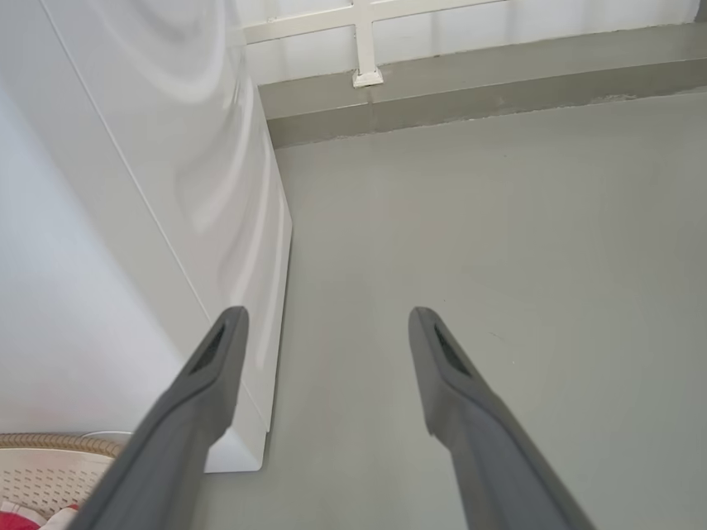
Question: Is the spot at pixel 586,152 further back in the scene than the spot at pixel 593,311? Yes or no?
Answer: yes

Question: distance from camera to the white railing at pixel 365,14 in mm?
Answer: 815 mm

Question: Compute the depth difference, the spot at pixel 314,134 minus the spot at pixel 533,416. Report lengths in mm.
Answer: 467 mm

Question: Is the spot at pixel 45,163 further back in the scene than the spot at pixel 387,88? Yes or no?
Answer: no

